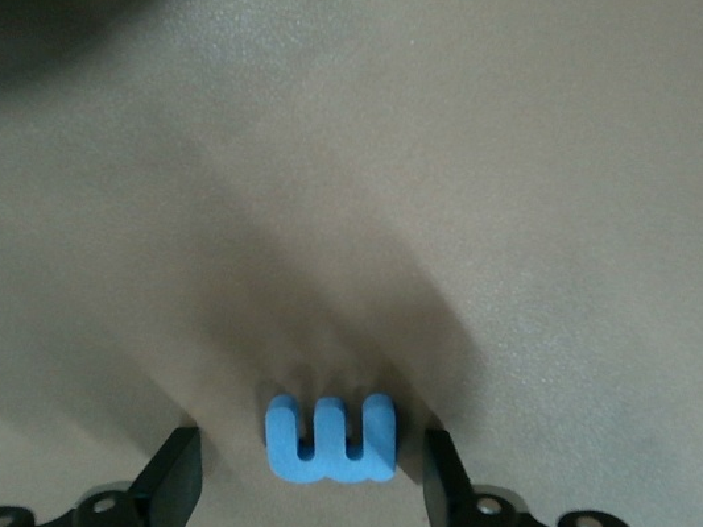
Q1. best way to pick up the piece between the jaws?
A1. Close gently on its outer sides.

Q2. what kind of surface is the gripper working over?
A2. A plain, smooth greyish-beige surface with soft shadows across it.

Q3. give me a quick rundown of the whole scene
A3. A blue piece shaped like a rounded w or m sits between two black gripper fingers at the bottom of the view. The rest is a bare greyish-beige surface with soft shadows and nothing else on it.

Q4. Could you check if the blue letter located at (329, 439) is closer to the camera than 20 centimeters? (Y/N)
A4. Y.

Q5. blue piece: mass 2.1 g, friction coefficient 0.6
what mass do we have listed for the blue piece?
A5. 2.1 g

